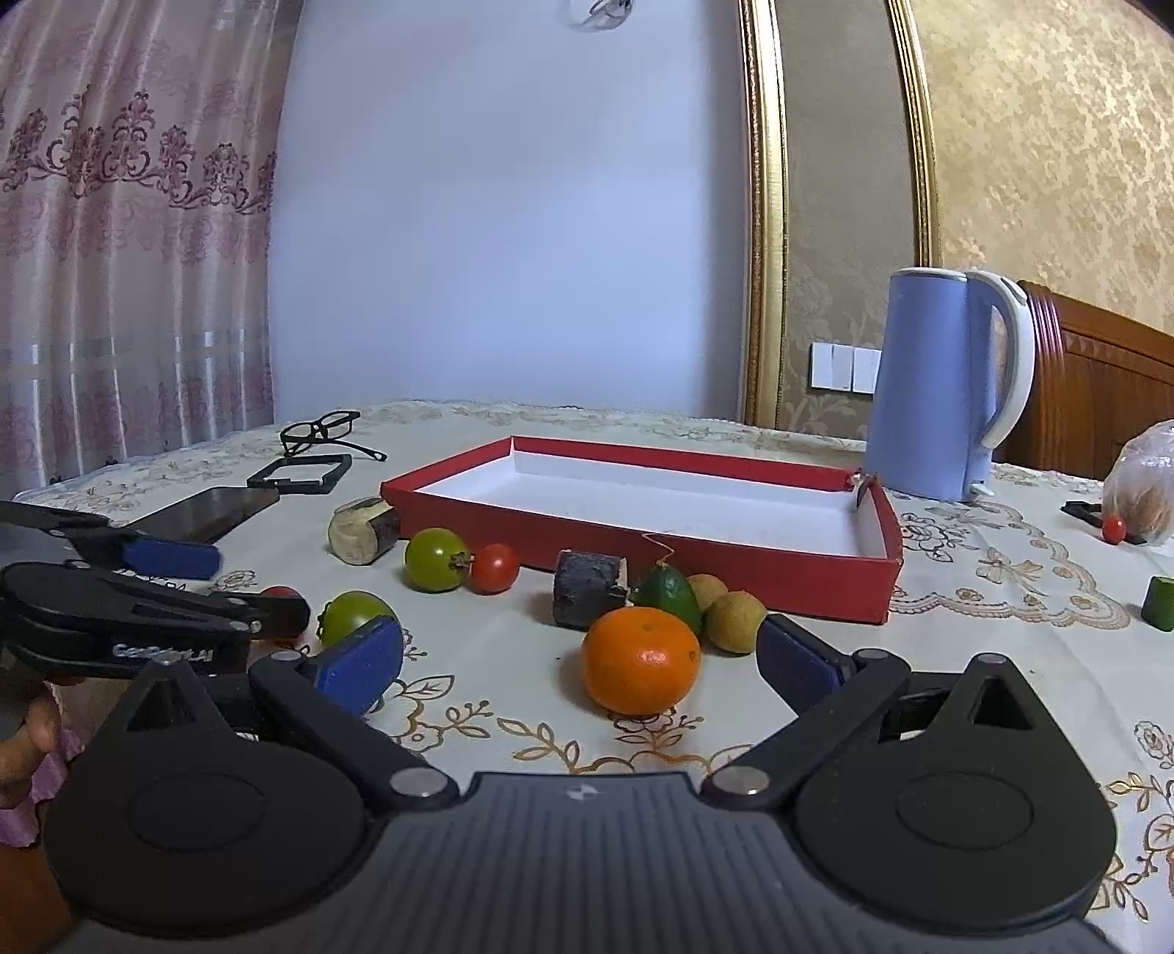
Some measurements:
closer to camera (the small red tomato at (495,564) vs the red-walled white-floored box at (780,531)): the small red tomato
